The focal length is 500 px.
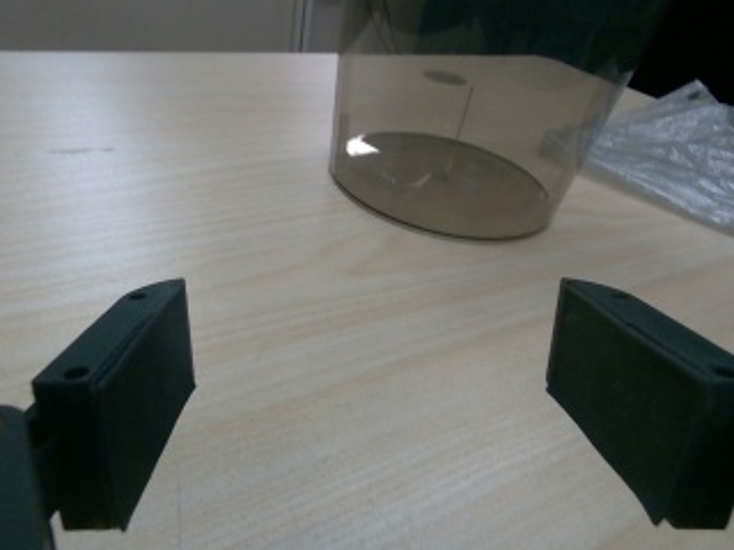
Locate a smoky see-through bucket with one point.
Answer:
(455,127)

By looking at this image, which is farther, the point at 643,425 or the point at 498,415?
the point at 498,415

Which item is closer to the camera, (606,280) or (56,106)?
(606,280)

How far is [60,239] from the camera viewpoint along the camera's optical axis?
0.696 feet

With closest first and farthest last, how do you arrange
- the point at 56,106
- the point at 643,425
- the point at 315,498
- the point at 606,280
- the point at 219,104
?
the point at 643,425, the point at 315,498, the point at 606,280, the point at 56,106, the point at 219,104

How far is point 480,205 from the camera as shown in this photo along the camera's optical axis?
0.849 feet

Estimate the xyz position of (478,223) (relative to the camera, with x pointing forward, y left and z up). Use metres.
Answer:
(0.266, -0.058, 0.027)

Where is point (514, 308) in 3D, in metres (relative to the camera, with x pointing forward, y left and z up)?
(0.234, -0.067, -0.015)

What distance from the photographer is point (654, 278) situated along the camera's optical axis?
278 mm

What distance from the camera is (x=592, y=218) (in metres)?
0.322

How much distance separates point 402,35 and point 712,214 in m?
0.259

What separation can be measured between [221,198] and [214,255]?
0.053 metres

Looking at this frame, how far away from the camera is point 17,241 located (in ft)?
0.675

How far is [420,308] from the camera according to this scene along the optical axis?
0.221 m

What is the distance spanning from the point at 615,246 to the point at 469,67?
147 millimetres

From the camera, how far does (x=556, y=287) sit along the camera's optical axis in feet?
0.832

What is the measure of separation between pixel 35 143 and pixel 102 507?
284 mm

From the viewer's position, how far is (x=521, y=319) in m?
0.227
